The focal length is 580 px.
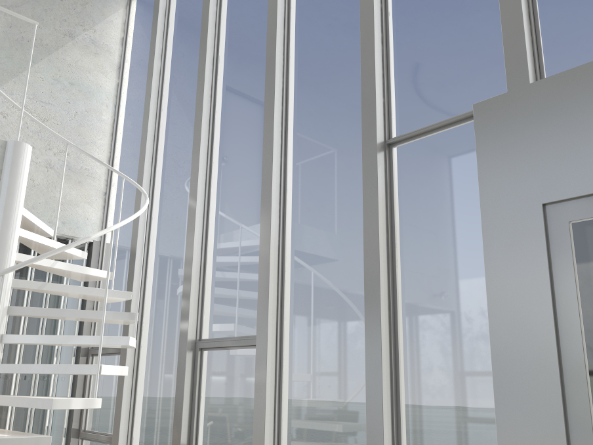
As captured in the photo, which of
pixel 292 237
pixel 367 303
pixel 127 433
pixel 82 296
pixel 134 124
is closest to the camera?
pixel 367 303

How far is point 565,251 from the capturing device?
2521 millimetres

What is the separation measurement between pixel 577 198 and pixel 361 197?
1317 mm

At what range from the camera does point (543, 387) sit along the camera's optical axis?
8.05 ft

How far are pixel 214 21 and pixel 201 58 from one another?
1.25 feet

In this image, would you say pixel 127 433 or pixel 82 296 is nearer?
pixel 82 296

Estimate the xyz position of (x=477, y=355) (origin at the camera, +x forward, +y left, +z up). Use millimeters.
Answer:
(2813, -872, -639)

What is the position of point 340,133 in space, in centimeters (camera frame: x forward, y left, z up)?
(381, -29, 58)

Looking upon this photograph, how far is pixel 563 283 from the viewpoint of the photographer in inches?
98.4

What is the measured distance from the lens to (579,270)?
2.48 m

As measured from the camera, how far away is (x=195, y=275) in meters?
4.54

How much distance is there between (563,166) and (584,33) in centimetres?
69

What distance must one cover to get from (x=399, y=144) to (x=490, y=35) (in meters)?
0.75

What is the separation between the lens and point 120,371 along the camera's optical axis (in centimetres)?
378

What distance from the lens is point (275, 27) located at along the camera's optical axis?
438 cm

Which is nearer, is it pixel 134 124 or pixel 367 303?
pixel 367 303

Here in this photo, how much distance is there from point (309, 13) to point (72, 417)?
4224 mm

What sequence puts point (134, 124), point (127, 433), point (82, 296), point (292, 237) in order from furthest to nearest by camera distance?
1. point (134, 124)
2. point (127, 433)
3. point (82, 296)
4. point (292, 237)

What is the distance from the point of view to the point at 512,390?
254 cm

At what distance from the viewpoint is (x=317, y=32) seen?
419cm

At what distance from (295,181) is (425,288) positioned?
132cm

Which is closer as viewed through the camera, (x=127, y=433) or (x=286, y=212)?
(x=286, y=212)

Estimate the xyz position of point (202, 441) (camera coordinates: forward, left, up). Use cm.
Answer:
(419, 68, -158)
